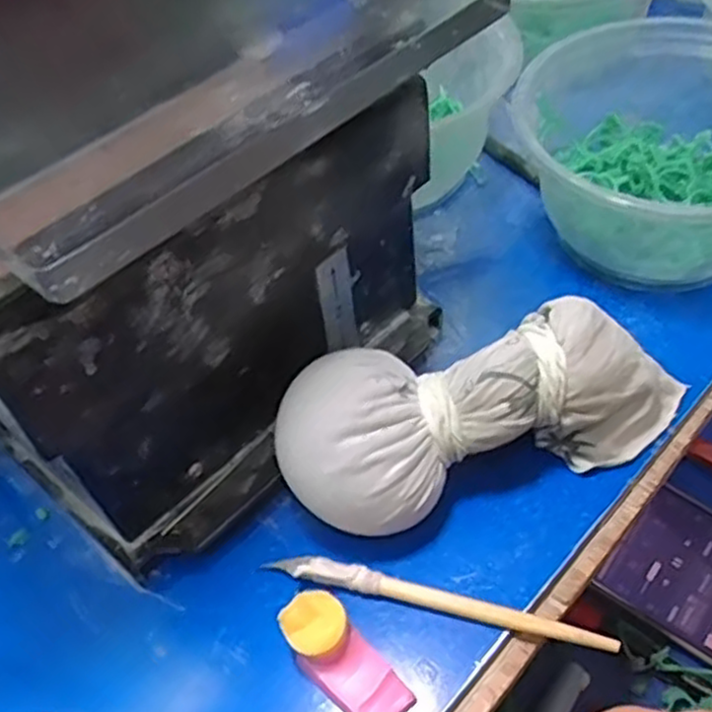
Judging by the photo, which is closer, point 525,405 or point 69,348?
point 69,348

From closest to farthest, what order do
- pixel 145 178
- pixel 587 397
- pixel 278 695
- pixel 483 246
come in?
1. pixel 145 178
2. pixel 278 695
3. pixel 587 397
4. pixel 483 246

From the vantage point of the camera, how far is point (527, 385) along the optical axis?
248 mm

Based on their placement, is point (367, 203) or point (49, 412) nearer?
point (49, 412)

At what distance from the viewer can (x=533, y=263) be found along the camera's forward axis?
0.353 meters

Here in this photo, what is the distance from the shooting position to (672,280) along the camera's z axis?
0.317 metres

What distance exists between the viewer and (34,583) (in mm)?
269

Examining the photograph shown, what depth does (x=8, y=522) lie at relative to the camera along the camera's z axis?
0.958 ft

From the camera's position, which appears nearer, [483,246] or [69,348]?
[69,348]

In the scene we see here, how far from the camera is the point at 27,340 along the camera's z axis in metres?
0.189

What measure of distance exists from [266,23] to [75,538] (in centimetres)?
18.8

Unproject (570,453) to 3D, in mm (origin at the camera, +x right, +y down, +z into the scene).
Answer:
(80, 36, 274)

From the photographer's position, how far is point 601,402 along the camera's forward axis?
25.8 cm

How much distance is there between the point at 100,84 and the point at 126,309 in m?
0.054

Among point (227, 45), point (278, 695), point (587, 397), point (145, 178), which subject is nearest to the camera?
point (145, 178)

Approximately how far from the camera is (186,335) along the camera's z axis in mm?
229

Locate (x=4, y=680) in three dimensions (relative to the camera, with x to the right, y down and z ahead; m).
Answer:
(-0.113, 0.105, 0.244)

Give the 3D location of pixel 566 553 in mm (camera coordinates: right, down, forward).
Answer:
(74, 69, 255)

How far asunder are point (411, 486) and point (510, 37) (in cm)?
23.3

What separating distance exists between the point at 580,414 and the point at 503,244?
0.128m

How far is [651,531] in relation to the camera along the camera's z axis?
0.392m

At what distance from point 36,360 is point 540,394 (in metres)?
0.150

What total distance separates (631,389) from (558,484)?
43mm
